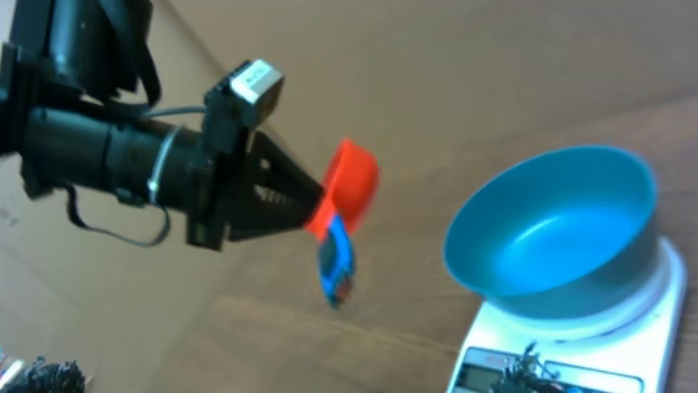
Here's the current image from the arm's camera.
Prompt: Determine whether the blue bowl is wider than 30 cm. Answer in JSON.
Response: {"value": false}

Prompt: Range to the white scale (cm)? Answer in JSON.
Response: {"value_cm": 31.9}

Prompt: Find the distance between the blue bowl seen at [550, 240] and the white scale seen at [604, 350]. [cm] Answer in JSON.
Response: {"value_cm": 12.0}

